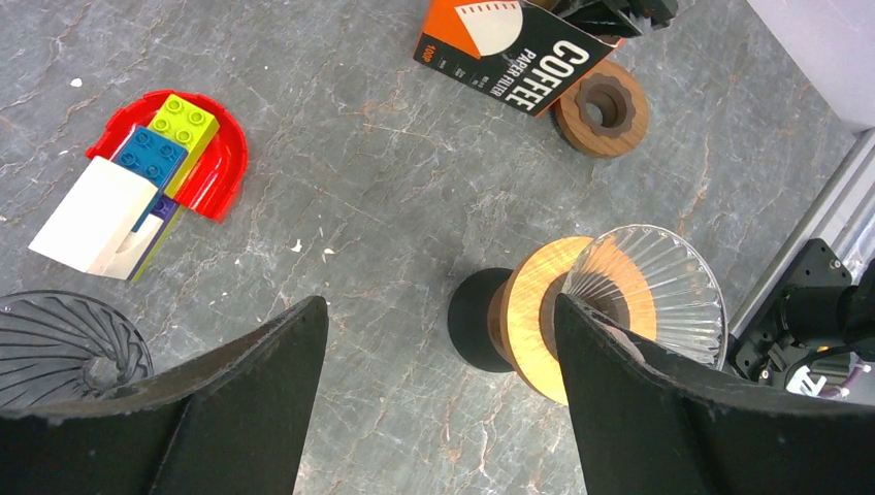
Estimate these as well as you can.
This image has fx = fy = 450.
Is the filter located at x=493, y=28 within 2 cm of the gripper's line of approach? Return a boolean.
false

How far forward of the tool tip is the round wooden disc located at x=603, y=146, along the tool axis? Roughly is fine.
27 cm

Measure the sideways offset of the Lego model located at x=168, y=155 from the jaws. Roughly is fine.
left 18 cm

